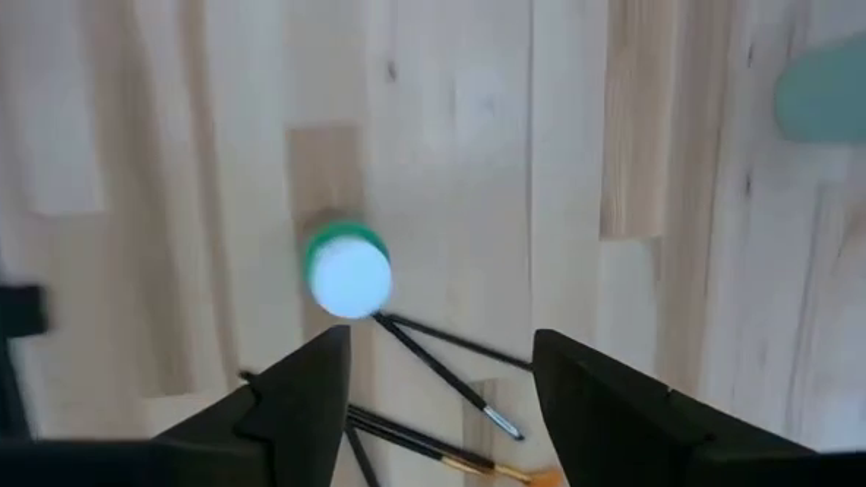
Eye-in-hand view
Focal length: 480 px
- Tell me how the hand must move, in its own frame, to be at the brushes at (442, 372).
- 1.4 cm right, 10.1 cm down, 14.4 cm forward
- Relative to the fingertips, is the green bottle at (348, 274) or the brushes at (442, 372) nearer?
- The green bottle
